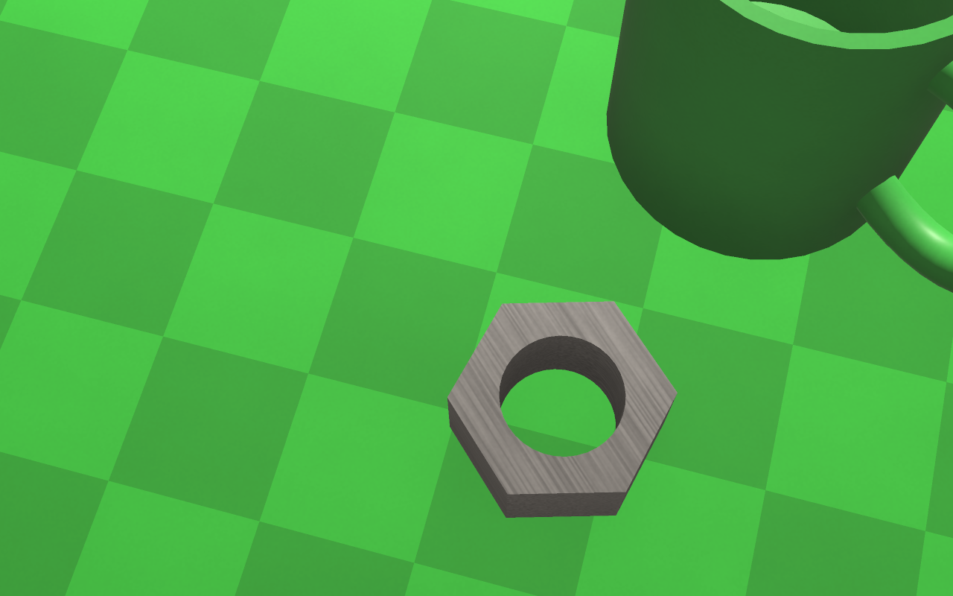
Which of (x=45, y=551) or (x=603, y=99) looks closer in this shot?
(x=45, y=551)

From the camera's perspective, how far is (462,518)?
26.6 cm

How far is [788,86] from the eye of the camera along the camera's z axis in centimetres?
22.2

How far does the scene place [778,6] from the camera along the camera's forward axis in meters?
0.31

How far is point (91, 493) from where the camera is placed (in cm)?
26.8

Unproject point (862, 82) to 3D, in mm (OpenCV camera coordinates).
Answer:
(64, -36, 219)

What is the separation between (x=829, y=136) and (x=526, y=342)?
0.07 metres

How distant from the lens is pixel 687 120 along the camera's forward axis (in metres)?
0.25

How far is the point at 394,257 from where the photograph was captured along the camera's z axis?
0.943 ft

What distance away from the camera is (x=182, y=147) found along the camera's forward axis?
11.73 inches

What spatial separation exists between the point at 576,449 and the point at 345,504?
0.159ft

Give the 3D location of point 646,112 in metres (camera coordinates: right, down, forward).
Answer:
(0.034, -0.037, 0.262)

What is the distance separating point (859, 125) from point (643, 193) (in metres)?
0.06

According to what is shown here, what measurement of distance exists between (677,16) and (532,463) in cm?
8.6

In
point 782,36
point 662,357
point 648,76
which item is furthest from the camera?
point 662,357

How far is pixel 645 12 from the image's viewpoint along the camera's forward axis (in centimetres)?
24.1

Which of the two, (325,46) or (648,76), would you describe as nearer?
(648,76)

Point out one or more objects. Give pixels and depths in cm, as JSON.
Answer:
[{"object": "nut", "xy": [582, 352], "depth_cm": 26.5}]
